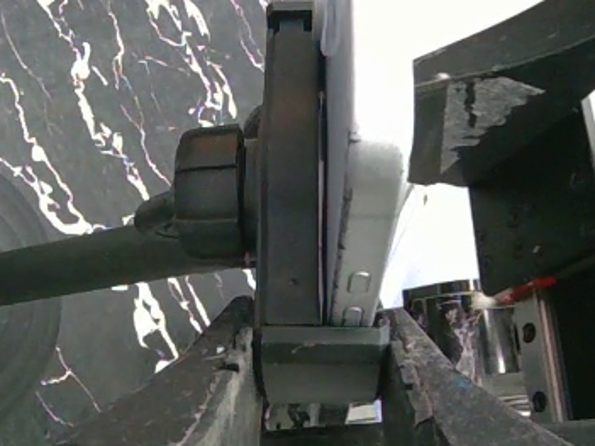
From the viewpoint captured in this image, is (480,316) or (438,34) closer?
(480,316)

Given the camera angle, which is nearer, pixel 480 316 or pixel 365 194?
pixel 365 194

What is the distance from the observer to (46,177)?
13.13 inches

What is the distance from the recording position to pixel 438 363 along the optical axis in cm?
10.6

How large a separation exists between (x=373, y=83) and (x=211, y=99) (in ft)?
1.226

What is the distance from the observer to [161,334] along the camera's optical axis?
0.382m

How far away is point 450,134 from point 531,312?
0.055 meters

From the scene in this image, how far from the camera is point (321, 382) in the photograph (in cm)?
12.9

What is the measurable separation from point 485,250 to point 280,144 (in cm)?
11.0

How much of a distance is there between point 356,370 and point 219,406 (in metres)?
0.040

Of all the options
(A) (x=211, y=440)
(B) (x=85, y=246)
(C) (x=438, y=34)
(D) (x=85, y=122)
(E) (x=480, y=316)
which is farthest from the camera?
(C) (x=438, y=34)

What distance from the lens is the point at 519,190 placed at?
0.694 ft

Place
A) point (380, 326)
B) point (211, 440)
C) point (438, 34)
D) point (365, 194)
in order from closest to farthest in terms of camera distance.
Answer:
point (211, 440) < point (365, 194) < point (380, 326) < point (438, 34)

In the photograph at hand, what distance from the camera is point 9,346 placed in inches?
11.43

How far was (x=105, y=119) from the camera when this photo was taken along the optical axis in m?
0.374

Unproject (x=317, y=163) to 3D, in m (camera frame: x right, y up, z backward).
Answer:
(0.004, 0.010, -0.130)

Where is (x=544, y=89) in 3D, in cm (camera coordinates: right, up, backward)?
(6.4, 3.4, -18.5)

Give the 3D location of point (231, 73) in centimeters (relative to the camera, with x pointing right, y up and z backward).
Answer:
(-4.3, 9.7, -48.4)

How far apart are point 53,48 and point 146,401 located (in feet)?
0.966

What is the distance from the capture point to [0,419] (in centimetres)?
28.6

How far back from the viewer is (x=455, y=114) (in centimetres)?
19.3

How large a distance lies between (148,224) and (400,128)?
105mm
